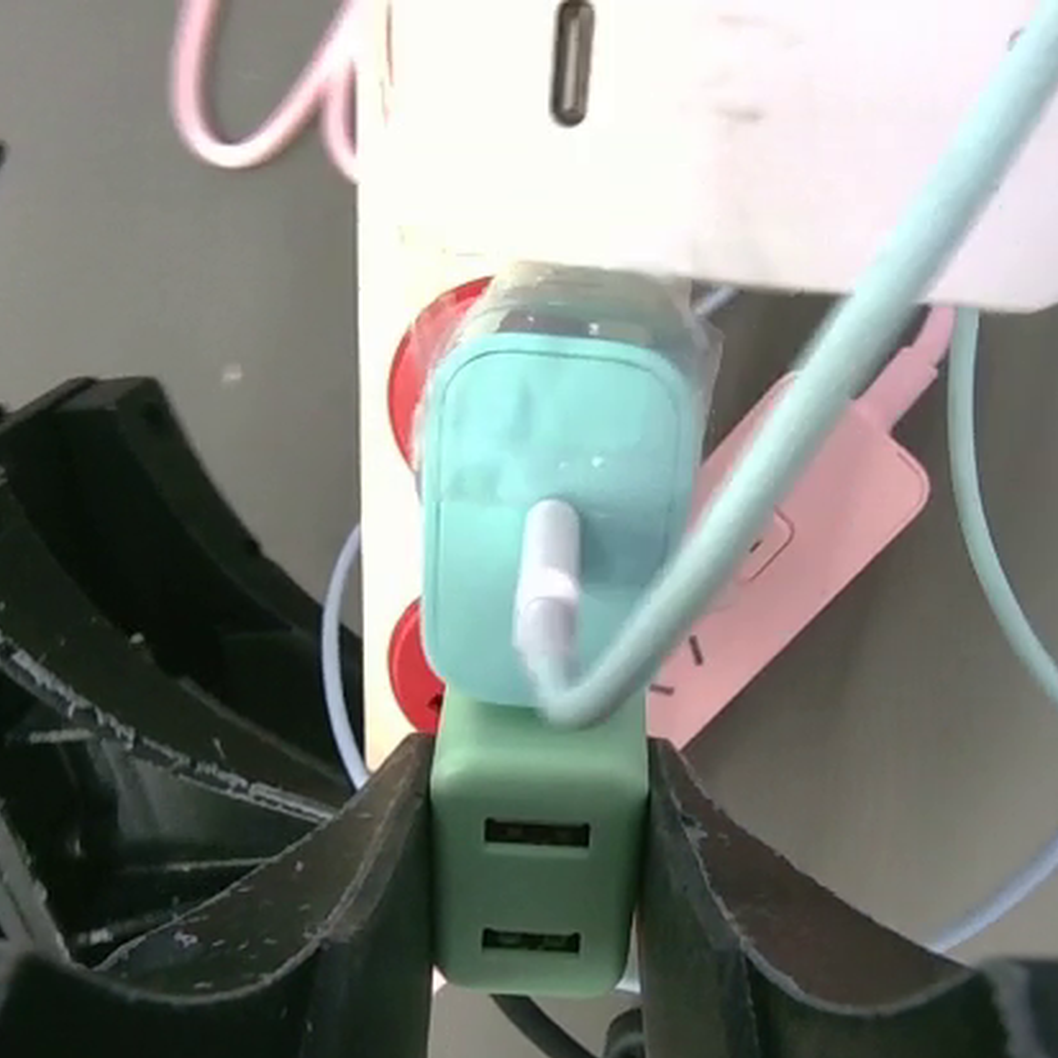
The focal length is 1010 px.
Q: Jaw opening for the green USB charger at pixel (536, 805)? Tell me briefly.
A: 2.5 centimeters wide.
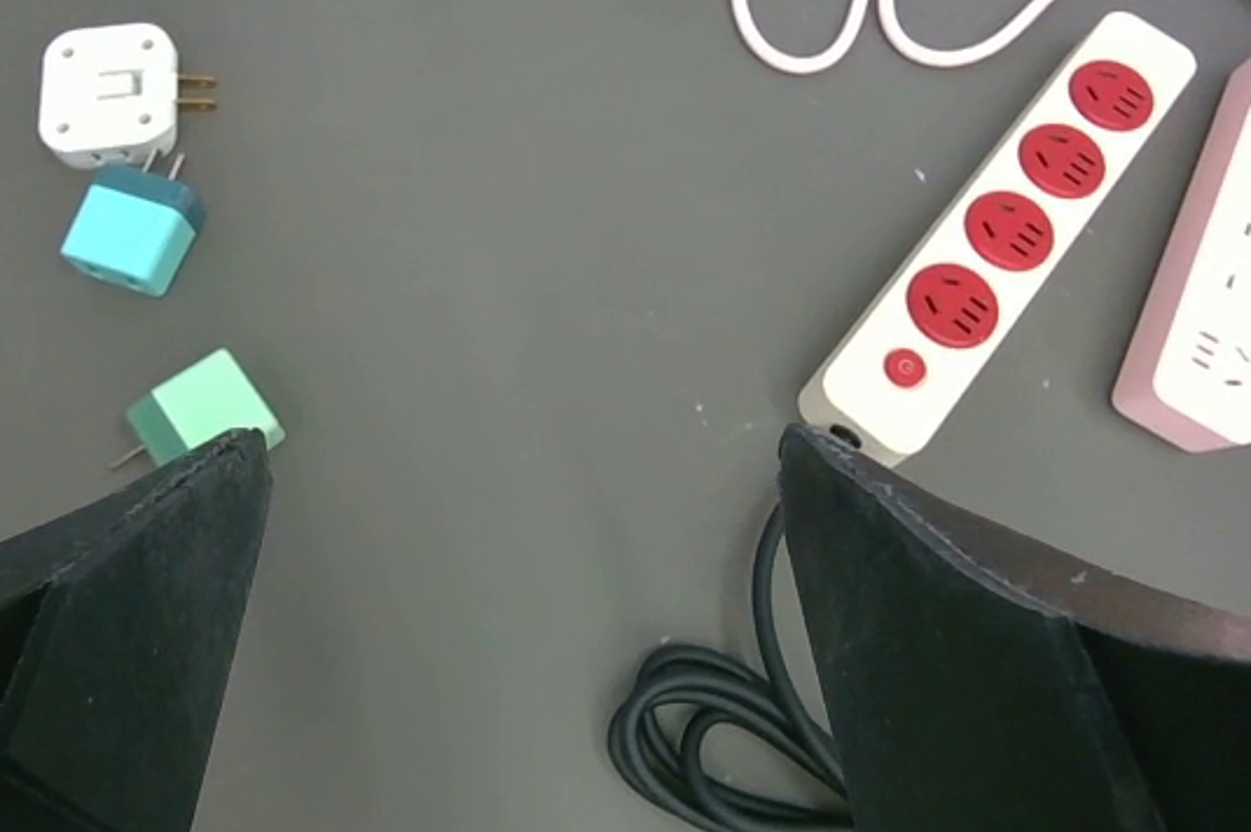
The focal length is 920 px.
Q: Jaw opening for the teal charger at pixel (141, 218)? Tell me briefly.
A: 4.5 centimeters wide.
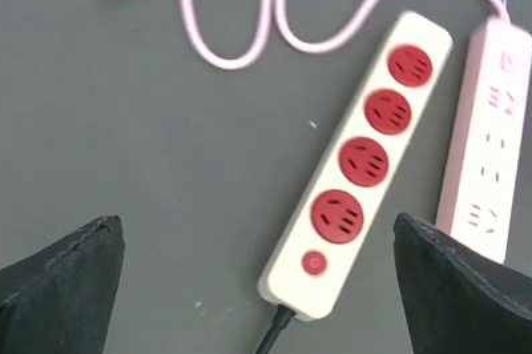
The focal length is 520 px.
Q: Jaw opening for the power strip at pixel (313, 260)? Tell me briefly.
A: 4.9 centimeters wide.
